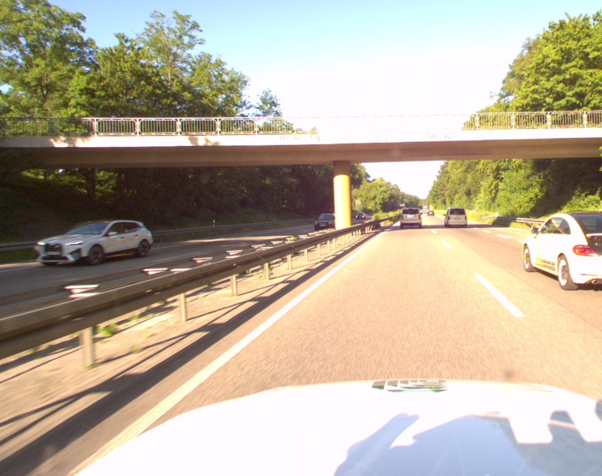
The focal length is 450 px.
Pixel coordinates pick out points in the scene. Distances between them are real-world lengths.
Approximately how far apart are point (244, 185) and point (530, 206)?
34.6 metres

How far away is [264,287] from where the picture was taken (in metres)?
9.96

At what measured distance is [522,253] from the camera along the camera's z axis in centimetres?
1418

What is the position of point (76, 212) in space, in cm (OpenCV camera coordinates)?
(-1454, -186, 3497)

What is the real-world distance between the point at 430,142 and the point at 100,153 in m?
18.7

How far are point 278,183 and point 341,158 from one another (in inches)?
1755

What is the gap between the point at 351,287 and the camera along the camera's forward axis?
912cm

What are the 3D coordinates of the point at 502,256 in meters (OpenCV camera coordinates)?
(6.51, 0.62, 13.57)

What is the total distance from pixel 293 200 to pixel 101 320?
7103 centimetres

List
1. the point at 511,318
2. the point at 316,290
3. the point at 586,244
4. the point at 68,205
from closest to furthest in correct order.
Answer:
the point at 511,318
the point at 586,244
the point at 316,290
the point at 68,205

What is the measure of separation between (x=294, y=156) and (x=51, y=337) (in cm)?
2410

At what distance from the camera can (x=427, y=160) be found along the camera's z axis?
29.7 meters

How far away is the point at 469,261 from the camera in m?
12.5

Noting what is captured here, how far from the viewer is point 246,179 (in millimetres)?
57625

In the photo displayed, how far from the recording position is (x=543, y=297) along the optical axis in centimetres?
706

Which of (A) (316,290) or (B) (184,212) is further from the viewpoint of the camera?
(B) (184,212)

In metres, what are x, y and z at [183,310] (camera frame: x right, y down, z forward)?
(-1.64, 1.04, 7.47)

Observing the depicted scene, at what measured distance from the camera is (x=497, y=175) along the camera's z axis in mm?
56525

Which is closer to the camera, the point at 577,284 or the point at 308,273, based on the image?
the point at 577,284

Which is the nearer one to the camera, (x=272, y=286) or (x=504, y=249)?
(x=272, y=286)

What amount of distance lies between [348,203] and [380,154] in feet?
12.6

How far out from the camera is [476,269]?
10.7 m

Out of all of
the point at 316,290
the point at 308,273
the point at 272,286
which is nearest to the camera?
the point at 316,290
